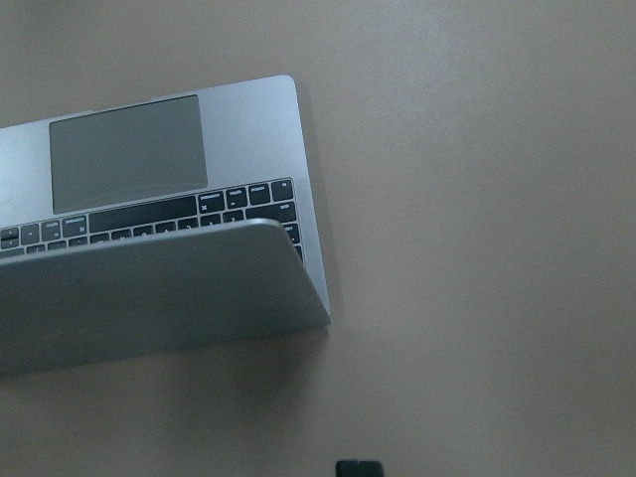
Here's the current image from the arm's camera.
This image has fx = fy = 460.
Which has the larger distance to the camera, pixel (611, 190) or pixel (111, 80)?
pixel (111, 80)

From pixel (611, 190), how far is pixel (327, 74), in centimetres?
25.0

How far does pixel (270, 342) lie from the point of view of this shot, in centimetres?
36.5

